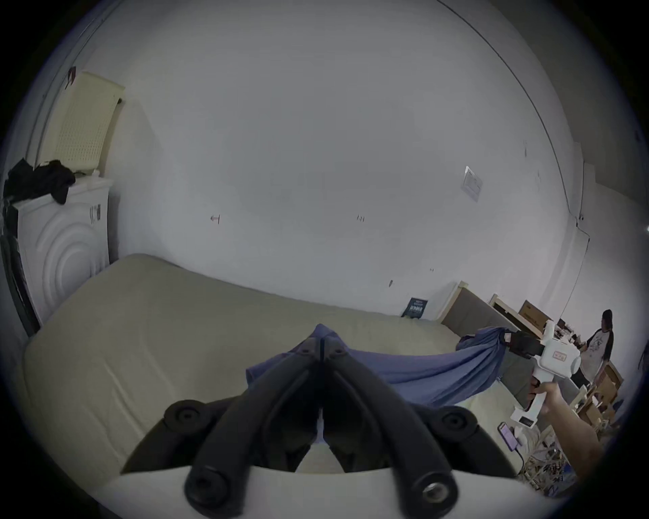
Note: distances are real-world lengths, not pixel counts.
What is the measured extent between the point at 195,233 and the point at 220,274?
23.5 cm

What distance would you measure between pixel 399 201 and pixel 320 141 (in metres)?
0.481

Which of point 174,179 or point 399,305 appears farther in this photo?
point 399,305

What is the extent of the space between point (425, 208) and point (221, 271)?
111.1cm

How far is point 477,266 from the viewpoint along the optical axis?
1.215 meters

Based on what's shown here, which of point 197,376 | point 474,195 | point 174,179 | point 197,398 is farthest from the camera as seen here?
point 474,195

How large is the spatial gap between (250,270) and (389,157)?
0.862 meters

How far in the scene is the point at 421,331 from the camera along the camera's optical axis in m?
1.006

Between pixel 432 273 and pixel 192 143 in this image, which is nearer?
pixel 192 143

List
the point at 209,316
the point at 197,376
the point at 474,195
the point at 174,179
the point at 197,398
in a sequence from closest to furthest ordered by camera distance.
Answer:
the point at 197,398 → the point at 197,376 → the point at 209,316 → the point at 174,179 → the point at 474,195

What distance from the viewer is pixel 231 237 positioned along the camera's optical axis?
2.622 feet

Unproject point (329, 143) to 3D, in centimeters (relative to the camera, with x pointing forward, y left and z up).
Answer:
(73.6, -1.9, 50.8)

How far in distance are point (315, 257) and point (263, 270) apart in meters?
0.255

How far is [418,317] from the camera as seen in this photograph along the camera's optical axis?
124.1cm

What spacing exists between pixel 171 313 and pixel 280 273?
525mm

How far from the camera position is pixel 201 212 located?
2.393 feet

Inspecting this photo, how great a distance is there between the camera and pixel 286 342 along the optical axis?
62.0 cm

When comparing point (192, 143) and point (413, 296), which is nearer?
point (192, 143)

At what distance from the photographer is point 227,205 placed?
0.748 meters

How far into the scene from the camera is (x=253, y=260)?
0.857m

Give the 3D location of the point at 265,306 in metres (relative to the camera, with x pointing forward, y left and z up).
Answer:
(0.772, 0.253, -0.195)

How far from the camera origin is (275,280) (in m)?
0.916

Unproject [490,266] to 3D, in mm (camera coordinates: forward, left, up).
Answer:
(1269, -1443, -53)
